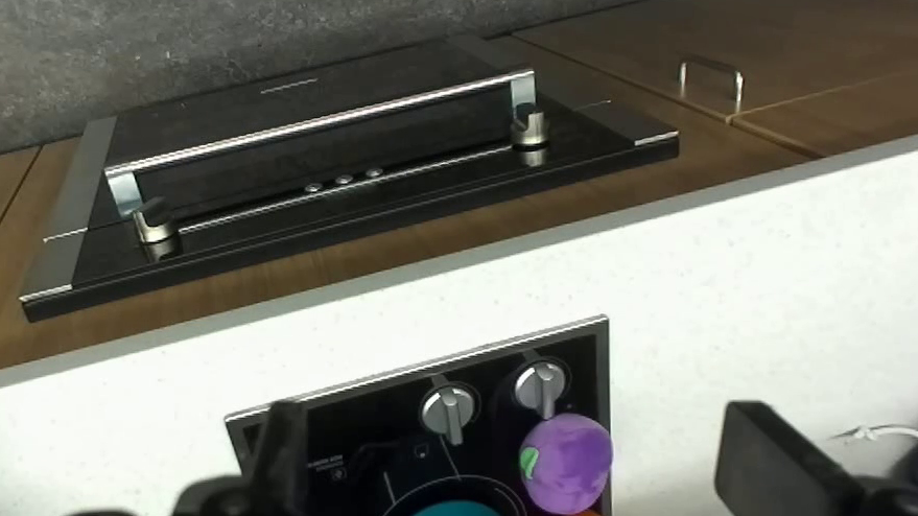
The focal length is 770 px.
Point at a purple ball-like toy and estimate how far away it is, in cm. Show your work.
Location: (564, 446)
Endpoints: (520, 464), (611, 464)
Size in pixels = 611 - 520 = 91 px
Actual size ~ 6.6 cm
Depth = focal length * actual size / size in pixels = 770 * 6.6 / 91 = 55.8 cm
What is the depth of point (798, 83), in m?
0.766
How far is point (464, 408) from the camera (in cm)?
58.7
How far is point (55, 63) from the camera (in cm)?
123.1
